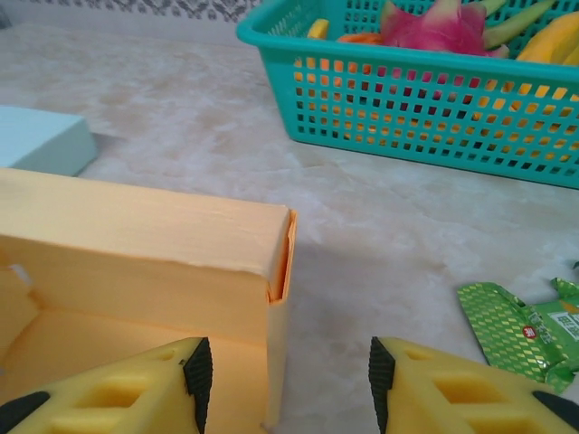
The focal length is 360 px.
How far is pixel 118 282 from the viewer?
0.553 feet

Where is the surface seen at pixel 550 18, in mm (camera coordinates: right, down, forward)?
(277, -215, 375)

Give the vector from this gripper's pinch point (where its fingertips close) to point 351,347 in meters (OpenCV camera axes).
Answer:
(0.034, 0.035, 0.105)

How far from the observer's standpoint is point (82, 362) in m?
0.189

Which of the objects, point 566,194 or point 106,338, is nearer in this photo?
point 106,338

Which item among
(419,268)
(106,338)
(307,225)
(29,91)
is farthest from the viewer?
(29,91)

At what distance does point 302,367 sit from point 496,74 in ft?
0.718

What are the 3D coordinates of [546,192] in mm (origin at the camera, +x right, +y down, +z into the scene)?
(214, -24, 293)

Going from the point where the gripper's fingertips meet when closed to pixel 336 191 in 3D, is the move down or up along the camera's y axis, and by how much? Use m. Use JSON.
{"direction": "up", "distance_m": 0.060}

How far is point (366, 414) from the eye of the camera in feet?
0.569

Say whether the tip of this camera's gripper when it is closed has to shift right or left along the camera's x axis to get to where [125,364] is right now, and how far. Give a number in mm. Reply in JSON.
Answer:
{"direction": "left", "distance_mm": 35}

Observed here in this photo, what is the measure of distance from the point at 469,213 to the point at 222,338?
206 mm

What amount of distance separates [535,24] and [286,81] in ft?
0.946

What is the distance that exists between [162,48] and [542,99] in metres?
0.502

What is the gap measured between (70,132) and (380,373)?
311mm

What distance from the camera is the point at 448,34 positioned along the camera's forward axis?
289 mm

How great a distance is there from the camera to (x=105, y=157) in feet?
1.081

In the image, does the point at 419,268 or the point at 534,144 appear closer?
the point at 419,268

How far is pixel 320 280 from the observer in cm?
23.0

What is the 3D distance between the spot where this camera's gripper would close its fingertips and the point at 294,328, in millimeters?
116

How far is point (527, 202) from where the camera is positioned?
0.931 ft

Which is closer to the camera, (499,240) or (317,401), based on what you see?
(317,401)

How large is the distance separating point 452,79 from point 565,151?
0.107 meters

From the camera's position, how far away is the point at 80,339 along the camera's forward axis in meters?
0.198

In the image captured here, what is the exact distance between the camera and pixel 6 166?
0.249 m

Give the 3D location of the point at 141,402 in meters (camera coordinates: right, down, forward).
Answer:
(-0.025, 0.031, 0.061)

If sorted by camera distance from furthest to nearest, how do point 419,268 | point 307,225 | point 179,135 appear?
point 179,135 → point 307,225 → point 419,268
